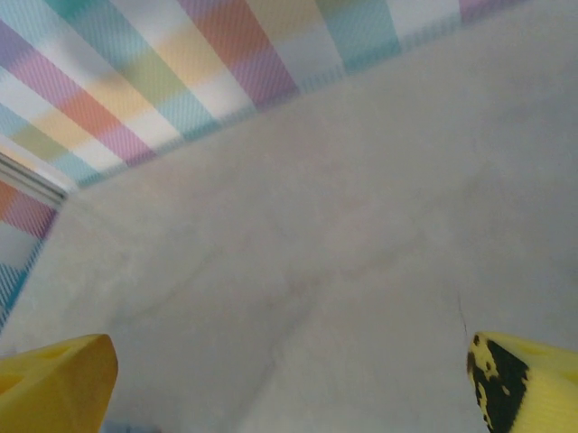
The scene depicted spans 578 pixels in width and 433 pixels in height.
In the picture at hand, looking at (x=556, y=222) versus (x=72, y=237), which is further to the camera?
(x=72, y=237)

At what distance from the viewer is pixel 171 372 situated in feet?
1.40

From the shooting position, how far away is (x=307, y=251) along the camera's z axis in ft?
1.36

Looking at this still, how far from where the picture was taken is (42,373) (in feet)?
0.23

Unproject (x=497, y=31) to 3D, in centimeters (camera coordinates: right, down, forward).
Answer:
(26.5, -23.3, 43.9)

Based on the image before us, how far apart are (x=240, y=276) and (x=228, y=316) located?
0.05m

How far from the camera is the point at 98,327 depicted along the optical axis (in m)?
0.54

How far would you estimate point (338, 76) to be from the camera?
55.8cm

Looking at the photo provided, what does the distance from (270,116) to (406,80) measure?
0.22 metres

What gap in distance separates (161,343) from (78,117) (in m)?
0.50

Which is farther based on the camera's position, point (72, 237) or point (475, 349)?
point (72, 237)

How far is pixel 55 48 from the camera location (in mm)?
578

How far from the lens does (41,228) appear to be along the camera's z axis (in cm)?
86.6

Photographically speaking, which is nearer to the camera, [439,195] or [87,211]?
[439,195]

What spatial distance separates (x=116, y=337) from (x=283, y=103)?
44.4 centimetres

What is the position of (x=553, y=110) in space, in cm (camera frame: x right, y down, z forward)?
(26.8, -10.7, 35.1)

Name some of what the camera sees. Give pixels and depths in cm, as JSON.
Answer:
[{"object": "plaid wall", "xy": [181, 72], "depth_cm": 60.1}]

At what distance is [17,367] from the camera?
0.07 meters
